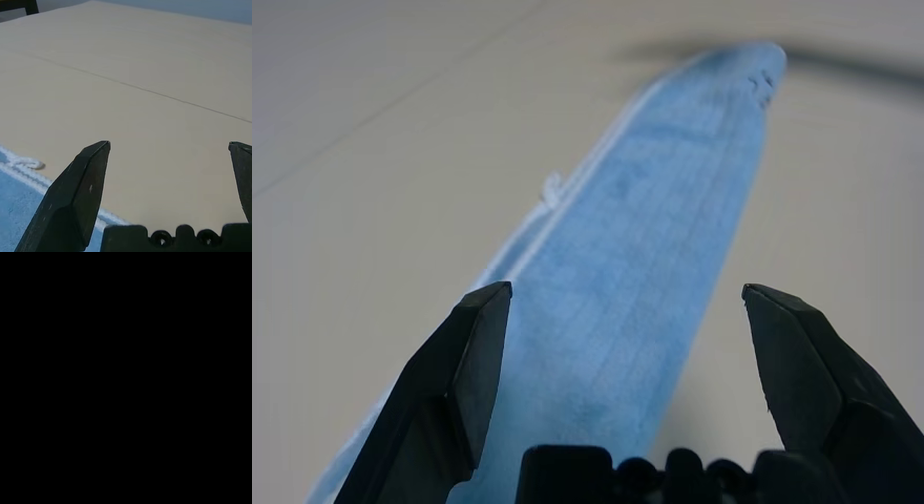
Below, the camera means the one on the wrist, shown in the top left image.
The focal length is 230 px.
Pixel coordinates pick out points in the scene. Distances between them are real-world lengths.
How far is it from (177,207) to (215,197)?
0.045m

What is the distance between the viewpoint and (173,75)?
46.6cm

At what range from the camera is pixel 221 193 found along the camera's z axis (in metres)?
0.242

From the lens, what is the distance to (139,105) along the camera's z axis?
15.08 inches

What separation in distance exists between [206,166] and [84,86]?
0.266m

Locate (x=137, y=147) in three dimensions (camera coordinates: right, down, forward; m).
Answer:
(0.016, 0.029, 0.303)

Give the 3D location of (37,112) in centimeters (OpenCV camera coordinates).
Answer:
(-13.7, -2.1, 37.0)

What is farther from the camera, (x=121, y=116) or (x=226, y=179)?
(x=121, y=116)

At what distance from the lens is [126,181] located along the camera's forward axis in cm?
25.9

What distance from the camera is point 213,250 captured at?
0.190 ft

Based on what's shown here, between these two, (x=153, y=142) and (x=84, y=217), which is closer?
(x=84, y=217)

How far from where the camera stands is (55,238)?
7.4cm

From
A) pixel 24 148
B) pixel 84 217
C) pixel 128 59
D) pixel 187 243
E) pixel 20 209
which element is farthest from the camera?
pixel 128 59

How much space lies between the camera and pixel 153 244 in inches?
2.47

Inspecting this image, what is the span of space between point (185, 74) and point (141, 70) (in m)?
0.093

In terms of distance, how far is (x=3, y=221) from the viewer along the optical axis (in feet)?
0.691

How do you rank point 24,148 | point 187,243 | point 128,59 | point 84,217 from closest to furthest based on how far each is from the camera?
point 187,243, point 84,217, point 24,148, point 128,59

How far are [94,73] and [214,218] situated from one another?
14.03 inches

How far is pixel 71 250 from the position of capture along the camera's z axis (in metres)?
0.084

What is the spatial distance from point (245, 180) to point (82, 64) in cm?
46.2

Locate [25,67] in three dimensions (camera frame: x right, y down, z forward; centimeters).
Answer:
(-21.0, -12.2, 49.8)

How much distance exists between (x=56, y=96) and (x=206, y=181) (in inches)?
11.22
